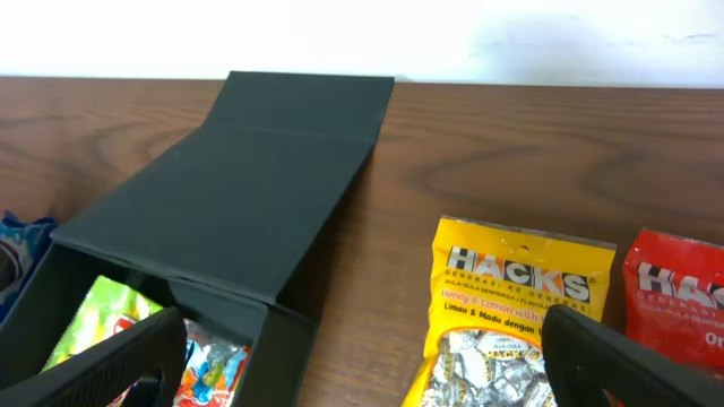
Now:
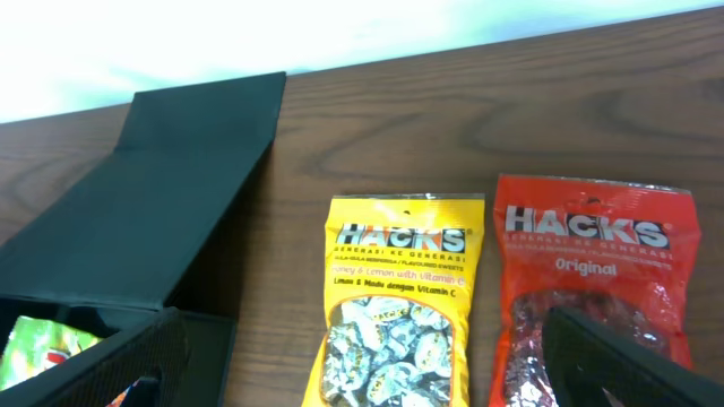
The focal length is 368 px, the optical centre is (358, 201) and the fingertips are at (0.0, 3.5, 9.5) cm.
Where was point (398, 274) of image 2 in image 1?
[517, 312]
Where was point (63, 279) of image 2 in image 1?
[162, 250]
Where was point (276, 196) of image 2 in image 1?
[373, 202]
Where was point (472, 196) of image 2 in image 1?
[600, 244]
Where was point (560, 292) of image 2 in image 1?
[711, 371]
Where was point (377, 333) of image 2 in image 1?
[486, 370]
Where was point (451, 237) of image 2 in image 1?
[573, 283]
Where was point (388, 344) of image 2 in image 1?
[494, 384]
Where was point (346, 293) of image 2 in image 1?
[458, 321]
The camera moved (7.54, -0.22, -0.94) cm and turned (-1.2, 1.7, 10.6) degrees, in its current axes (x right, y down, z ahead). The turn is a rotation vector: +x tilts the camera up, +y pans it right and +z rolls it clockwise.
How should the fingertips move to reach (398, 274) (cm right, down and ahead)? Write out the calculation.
Match in image 1: (517, 312)
Lens distortion: small
Corrected for the turn = (517, 312) rotated by (1.2, -1.7, -10.6) degrees = (520, 273)
Shift in x = 520 - 398 = 122 px
Pixels from centre = 520 - 358 = 162 px
Depth = (focal length · move right - pixels from centre · move ahead) / shift = (368 · 7.54 - 162 · (-0.94)) / 122 = (2774.72 - (-152.28)) / 122 = 2927 / 122 = 24.0 cm
Right of the camera = (x - centre x) · depth / focal length = (398 - 358) · 24.0 / 368 = 2.6 cm
Down from the camera = (y - centre y) · depth / focal length = (274 - 201) · 24.0 / 368 = 4.8 cm
Offset = (right, down, depth) - fingertips = (2.6, 4.8, 24.0) - (0.0, 3.5, 9.5) = (2.6, 1.3, 14.5) cm
If I closed now, would that point be between the fingertips? no
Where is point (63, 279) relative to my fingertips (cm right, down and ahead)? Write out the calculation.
Match in image 1: (162, 250)
Lens distortion: small
Corrected for the turn = (162, 250) rotated by (1.2, -1.7, -10.6) degrees = (160, 280)
Shift in x = 160 - 63 = 97 px
Pixels from centre = 160 - 358 = -198 px
Depth = (focal length · move right - pixels from centre · move ahead) / shift = (368 · 7.54 - (-198) · (-0.94)) / 97 = (2774.72 - 186.12) / 97 = 2588.6 / 97 = 26.7 cm
Right of the camera ≈ -21.7 cm
Down from the camera ≈ 5.7 cm
Offset = (right, down, depth) - fingertips = (-21.7, 5.7, 26.7) - (0.0, 3.5, 9.5) = (-21.7, 2.2, 17.2) cm
If I closed now, would that point be between the fingertips? no
